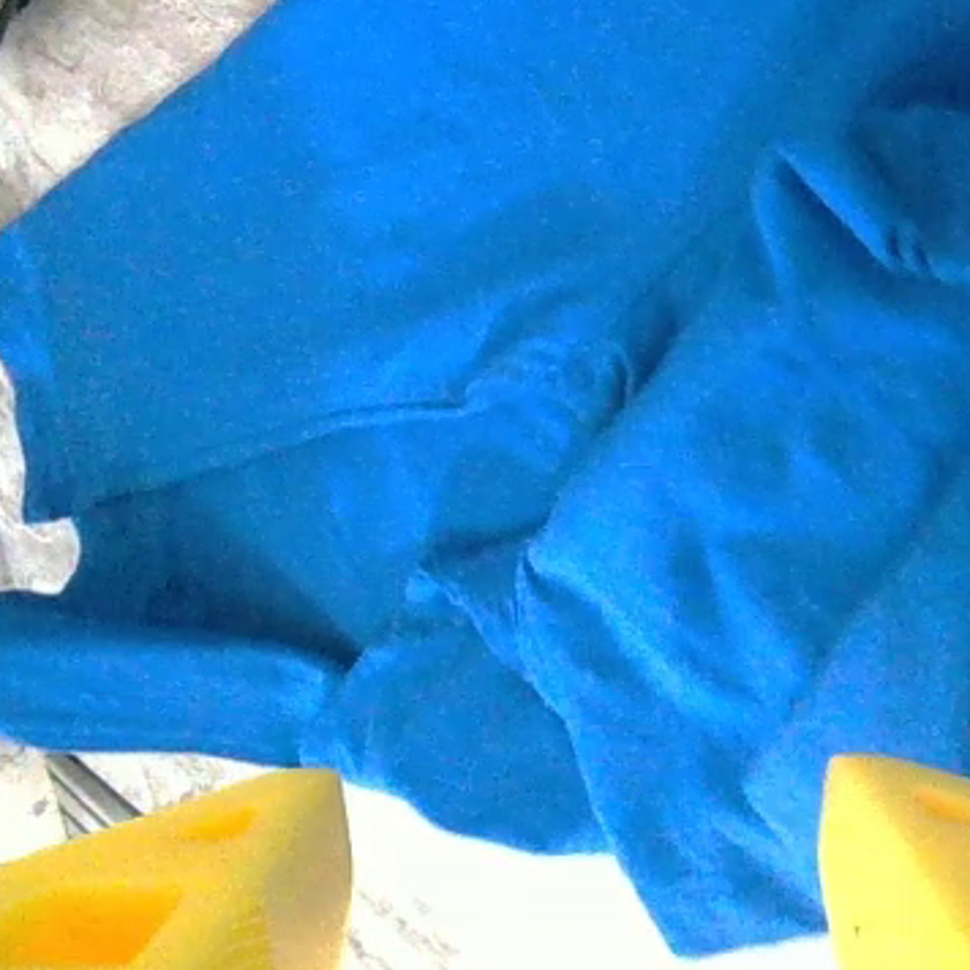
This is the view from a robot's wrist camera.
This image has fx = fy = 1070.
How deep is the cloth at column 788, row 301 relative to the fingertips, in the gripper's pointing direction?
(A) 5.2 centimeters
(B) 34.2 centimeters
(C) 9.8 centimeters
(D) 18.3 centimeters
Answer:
(C)
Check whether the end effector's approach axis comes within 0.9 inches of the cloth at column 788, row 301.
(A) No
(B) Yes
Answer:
(A)
